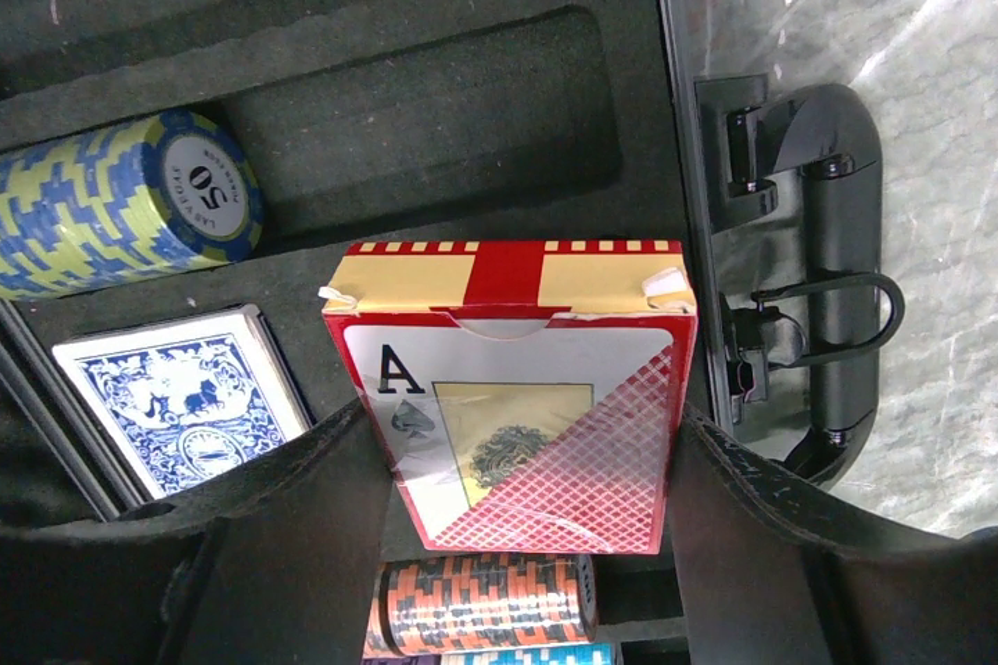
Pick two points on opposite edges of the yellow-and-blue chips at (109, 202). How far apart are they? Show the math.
Actual size ≈ 3.9 cm
Endpoints: (95, 129), (125, 283)
Size in the image = √((125 − 95)² + (283 − 129)²) = 157 px
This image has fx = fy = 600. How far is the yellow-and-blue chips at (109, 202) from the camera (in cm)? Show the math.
Depth = focal length × actual size ÷ size in the image = 600 × 3.9 ÷ 157 = 14.9 cm
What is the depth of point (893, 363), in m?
0.22
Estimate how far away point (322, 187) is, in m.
0.17
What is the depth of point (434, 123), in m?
0.16
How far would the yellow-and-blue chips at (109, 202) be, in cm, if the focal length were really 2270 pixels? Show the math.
Depth = focal length × actual size ÷ size in the image = 2270 × 3.9 ÷ 157 = 56.4 cm
